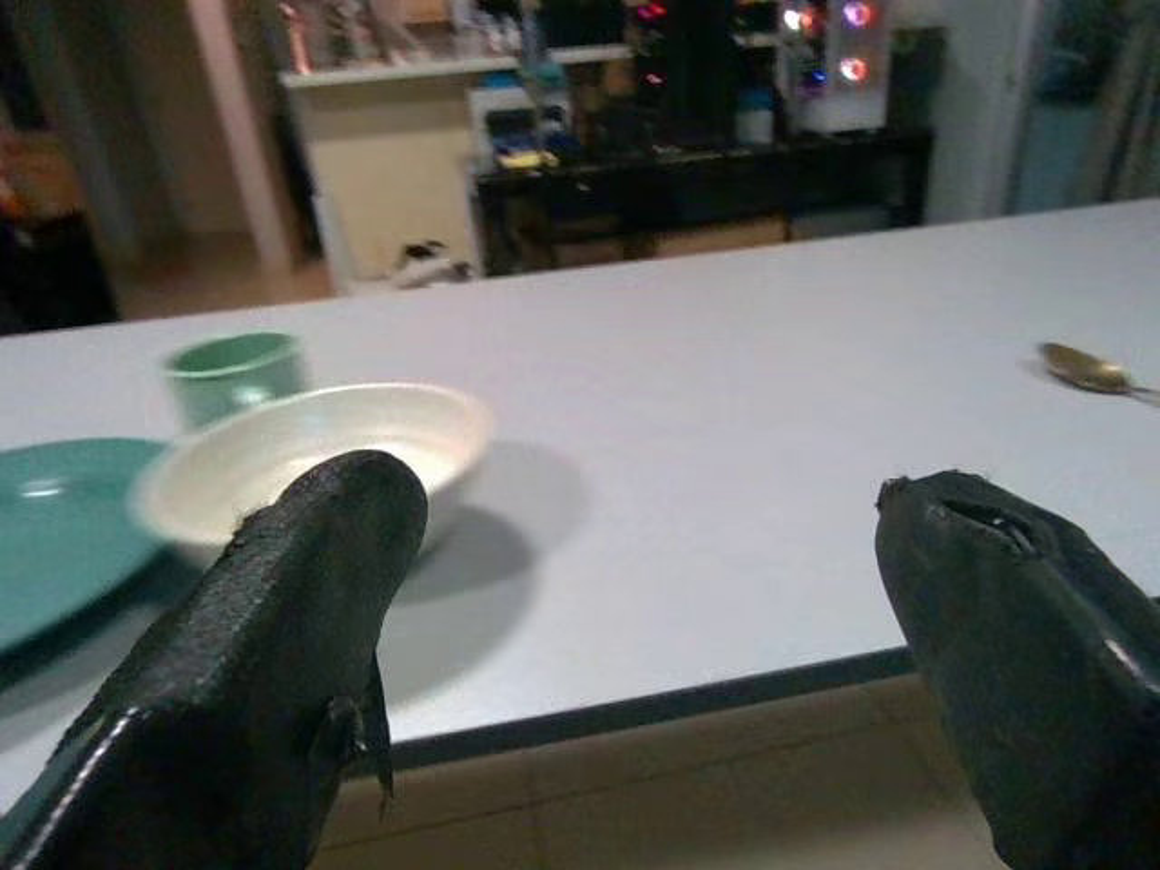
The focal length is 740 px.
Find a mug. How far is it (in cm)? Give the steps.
Pixel: (223, 376)
Endpoints: (175, 394), (297, 349)
Span in pixels = sqrt((297 - 175)^2 + (394 - 349)^2) = 130 px
True span ≈ 7.0 cm
Distance = focal length * true span / span in pixels = 740 * 7.0 / 130 = 39.8 cm
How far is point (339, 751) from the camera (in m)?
0.073
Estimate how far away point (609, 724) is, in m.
0.270
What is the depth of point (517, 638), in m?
0.297
